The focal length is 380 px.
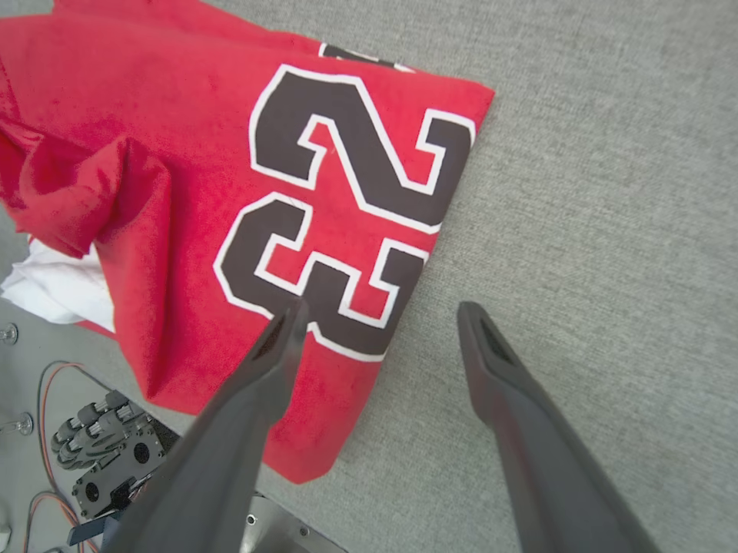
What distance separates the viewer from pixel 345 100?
0.130 metres

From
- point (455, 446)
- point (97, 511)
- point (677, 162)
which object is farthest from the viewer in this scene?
point (97, 511)

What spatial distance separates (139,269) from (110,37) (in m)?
0.091

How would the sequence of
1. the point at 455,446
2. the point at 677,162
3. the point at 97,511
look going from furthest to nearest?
the point at 97,511 → the point at 455,446 → the point at 677,162

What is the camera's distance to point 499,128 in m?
0.136

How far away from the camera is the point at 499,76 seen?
13.6 cm

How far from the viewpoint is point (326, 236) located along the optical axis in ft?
0.427

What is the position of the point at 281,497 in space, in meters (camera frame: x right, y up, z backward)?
(-0.042, -0.107, -0.181)

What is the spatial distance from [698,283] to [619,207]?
3.4cm

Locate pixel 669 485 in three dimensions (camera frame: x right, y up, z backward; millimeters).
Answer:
(101, -71, -124)

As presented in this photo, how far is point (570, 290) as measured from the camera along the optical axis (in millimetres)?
130

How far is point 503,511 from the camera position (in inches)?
5.62

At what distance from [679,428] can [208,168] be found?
0.188m

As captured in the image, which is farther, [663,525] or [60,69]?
[60,69]

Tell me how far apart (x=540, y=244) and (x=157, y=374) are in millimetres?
156

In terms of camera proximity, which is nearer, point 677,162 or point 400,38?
point 677,162

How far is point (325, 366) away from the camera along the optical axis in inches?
5.23

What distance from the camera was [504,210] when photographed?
0.136 meters

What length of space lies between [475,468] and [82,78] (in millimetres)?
218

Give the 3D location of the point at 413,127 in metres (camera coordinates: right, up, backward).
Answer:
(0.015, 0.051, -0.129)

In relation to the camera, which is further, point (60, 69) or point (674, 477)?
point (60, 69)

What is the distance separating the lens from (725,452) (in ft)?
0.387

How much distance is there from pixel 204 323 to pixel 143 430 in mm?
395
